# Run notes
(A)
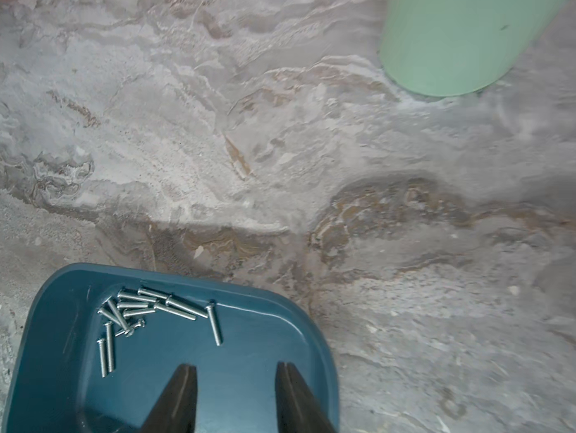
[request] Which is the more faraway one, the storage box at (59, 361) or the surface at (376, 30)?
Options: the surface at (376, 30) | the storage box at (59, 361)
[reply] the surface at (376, 30)
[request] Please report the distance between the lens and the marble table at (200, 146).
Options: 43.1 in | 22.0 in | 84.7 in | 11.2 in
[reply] 11.2 in
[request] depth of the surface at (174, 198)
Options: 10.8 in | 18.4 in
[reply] 10.8 in
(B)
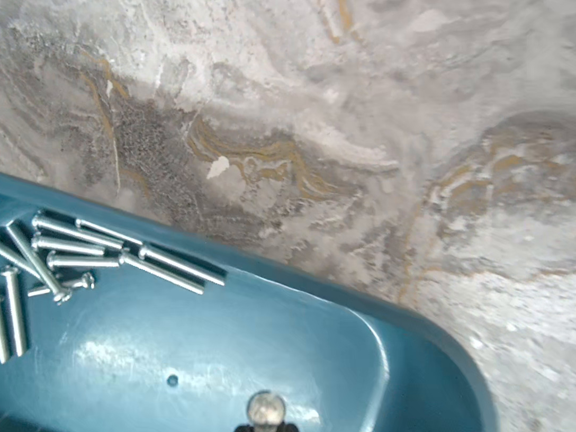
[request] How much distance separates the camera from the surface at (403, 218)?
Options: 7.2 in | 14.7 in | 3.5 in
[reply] 7.2 in
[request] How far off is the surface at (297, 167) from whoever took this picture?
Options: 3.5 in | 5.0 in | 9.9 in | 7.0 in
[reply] 7.0 in
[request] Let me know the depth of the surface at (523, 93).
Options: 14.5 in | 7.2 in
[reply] 7.2 in
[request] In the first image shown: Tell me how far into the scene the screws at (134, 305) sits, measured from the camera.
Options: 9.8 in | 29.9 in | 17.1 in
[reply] 9.8 in
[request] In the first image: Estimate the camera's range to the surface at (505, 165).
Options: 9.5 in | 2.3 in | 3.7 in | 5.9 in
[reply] 9.5 in
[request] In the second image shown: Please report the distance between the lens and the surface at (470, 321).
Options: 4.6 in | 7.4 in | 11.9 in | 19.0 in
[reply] 7.4 in
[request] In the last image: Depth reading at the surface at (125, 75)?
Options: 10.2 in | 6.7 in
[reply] 6.7 in
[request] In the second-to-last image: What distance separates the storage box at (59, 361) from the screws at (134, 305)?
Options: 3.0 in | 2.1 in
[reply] 3.0 in
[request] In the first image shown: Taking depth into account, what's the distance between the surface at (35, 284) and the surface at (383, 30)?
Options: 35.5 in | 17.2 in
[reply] 17.2 in
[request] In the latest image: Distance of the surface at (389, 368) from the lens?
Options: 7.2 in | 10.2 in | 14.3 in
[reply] 7.2 in
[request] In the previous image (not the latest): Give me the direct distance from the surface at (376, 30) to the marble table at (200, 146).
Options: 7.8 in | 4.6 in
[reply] 7.8 in
